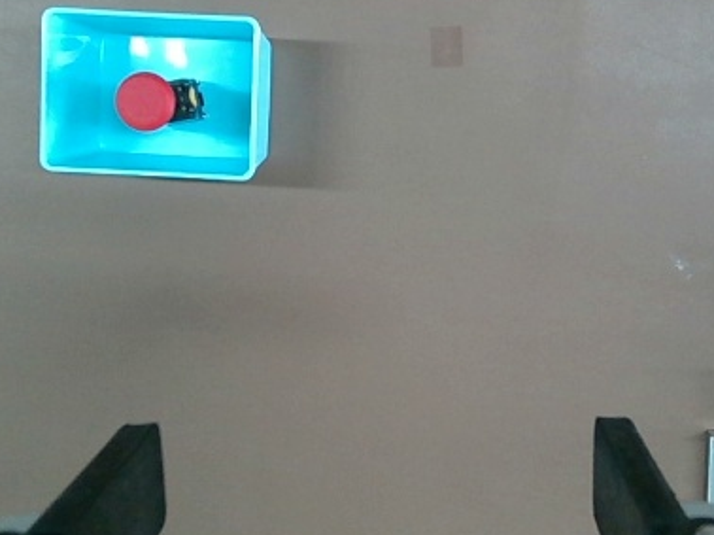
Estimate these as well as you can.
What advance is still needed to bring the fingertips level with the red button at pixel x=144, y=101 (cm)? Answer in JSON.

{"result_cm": 31.7}

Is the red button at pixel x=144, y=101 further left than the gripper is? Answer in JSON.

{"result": true}

